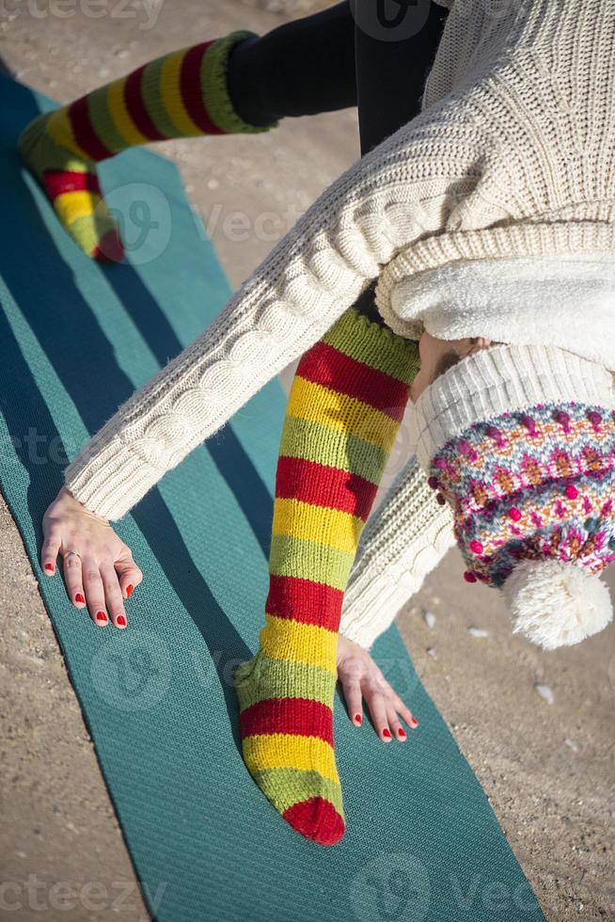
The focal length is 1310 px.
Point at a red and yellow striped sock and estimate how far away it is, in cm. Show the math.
Pixel: (319, 562)
Edges: (285, 818), (356, 313)
Apparent span = √((356 − 285)² + (818 − 313)²) = 510 px
Physical span ≈ 49.6 cm
Distance from the camera = focal length × physical span ÷ apparent span = 1310 × 49.6 ÷ 510 = 127.4 cm
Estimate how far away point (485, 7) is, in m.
1.179
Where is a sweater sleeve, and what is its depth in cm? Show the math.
Pixel: (276, 313)
Edges: (82, 502), (457, 138)
Apparent span = √((457 − 82)² + (502 − 138)²) = 523 px
Physical span ≈ 48.4 cm
Distance from the camera = focal length × physical span ÷ apparent span = 1310 × 48.4 ÷ 523 = 121.2 cm
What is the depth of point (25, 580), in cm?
130.6
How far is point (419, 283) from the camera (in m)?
1.139
